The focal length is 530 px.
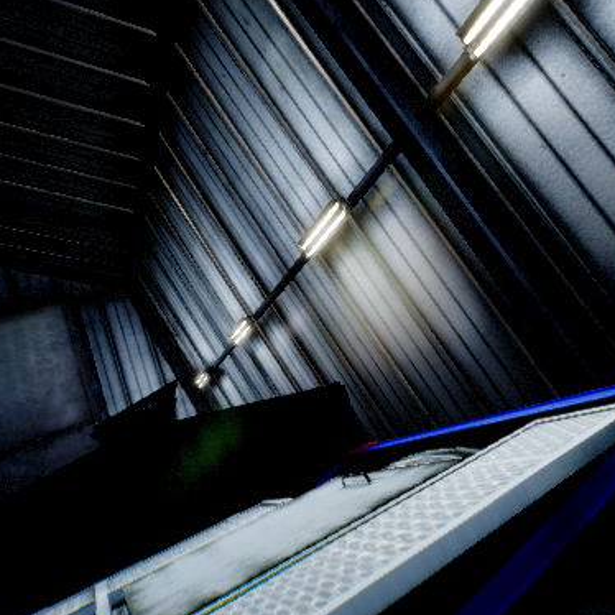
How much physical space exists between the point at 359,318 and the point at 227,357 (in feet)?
26.1

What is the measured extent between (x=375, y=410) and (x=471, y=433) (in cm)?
782

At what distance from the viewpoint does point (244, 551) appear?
2.27 metres

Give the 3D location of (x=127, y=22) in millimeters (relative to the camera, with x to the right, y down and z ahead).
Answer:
(-3370, -5398, 9626)

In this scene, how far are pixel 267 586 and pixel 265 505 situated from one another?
1.99 meters

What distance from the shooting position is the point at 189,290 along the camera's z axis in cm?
1599

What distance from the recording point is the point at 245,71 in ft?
27.5

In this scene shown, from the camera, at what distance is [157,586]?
7.81 ft

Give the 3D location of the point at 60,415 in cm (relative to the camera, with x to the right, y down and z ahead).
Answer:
(-807, 341, 1841)

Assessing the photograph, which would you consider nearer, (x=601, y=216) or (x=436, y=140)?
(x=601, y=216)

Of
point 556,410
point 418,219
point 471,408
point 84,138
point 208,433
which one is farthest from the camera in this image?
point 84,138

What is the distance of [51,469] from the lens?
1788cm

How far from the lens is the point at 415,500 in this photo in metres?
1.85

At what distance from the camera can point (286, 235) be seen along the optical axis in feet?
33.0

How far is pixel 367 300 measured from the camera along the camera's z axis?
352 inches

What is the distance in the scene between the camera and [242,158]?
999cm

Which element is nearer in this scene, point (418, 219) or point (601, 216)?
point (601, 216)

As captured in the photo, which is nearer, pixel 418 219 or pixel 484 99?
pixel 484 99

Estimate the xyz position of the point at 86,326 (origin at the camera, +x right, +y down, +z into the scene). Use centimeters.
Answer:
(-801, 56, 2000)

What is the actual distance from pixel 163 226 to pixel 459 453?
46.5ft

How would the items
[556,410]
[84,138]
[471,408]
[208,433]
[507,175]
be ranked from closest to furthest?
[556,410], [208,433], [507,175], [471,408], [84,138]

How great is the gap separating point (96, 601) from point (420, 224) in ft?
18.3

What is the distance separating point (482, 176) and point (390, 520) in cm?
487
